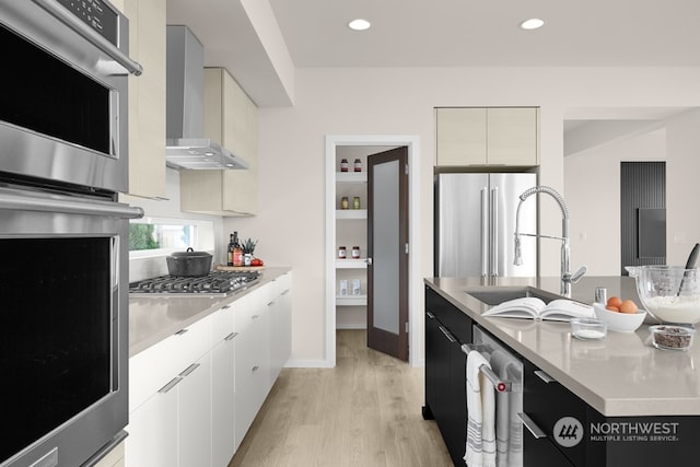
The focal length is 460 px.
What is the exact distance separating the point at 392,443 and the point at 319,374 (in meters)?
1.41

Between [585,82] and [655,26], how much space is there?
0.80 m

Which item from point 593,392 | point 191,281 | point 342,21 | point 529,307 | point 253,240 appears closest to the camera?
point 593,392

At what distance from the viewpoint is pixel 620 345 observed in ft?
3.77

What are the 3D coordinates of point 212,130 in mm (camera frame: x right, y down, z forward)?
(-912, -683, 3025)

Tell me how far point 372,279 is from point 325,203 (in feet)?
3.47

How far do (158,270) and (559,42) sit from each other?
347cm

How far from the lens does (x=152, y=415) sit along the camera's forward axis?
1337 mm

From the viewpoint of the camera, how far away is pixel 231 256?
3.87 metres

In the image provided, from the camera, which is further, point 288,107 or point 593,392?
point 288,107

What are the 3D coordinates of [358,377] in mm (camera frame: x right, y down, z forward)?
(68, 1194, 3766)

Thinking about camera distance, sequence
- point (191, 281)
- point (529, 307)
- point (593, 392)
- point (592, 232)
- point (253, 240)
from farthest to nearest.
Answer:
point (592, 232) → point (253, 240) → point (191, 281) → point (529, 307) → point (593, 392)

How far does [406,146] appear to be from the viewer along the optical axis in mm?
4211

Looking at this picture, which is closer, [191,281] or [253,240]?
[191,281]

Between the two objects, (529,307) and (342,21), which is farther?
(342,21)

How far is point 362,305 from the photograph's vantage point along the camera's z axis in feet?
18.3

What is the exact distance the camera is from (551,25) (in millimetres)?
3377

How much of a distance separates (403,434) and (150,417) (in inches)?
68.0

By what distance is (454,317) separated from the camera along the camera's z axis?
2.05 m

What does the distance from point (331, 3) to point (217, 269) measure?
6.94ft

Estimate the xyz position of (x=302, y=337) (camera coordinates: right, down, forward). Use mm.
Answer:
(-434, 947, 4152)

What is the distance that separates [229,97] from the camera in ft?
10.5

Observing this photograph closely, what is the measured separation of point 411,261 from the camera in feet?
13.6
